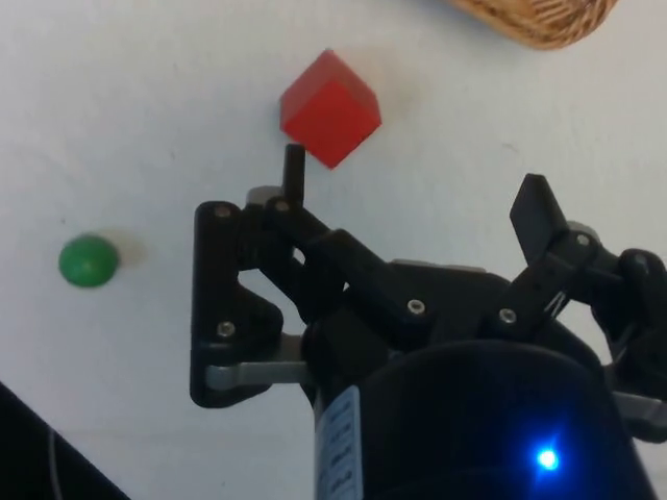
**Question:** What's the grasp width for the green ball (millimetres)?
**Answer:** 44mm

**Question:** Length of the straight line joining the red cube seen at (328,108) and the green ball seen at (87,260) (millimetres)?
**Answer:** 233mm

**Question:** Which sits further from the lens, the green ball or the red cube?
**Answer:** The green ball

